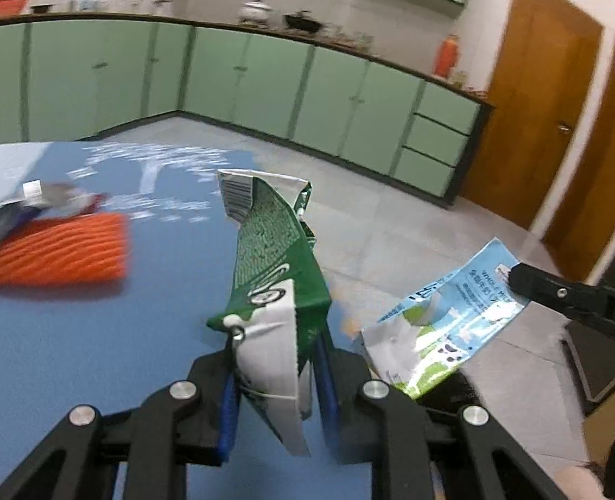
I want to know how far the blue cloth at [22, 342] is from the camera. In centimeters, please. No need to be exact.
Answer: Approx. 15 cm
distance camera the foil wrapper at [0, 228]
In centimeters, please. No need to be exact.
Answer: Approx. 17 cm
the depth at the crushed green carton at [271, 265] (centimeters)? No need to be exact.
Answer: Approx. 11 cm
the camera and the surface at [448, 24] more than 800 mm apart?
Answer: Yes
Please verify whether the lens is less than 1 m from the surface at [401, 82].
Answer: No
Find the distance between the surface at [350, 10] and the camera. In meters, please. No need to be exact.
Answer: Approx. 2.11 m
